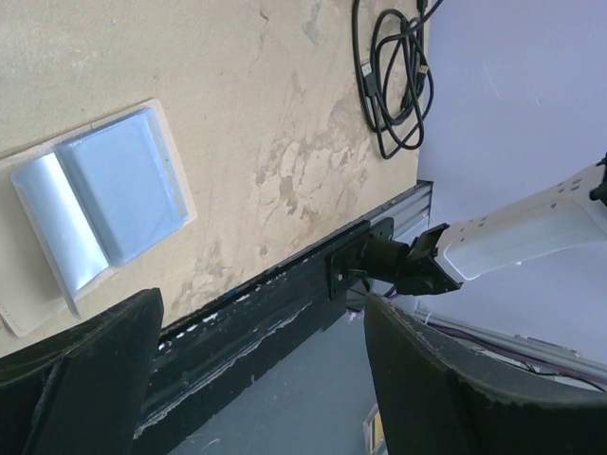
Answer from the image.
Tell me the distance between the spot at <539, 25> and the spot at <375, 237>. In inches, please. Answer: 16.7 in
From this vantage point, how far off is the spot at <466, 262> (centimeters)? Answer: 48.6 cm
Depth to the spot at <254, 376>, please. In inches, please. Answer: 18.1 in
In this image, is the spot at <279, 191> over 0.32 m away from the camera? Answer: Yep
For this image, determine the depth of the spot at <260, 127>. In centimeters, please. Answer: 40.0 cm
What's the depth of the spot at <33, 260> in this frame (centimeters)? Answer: 24.6 cm
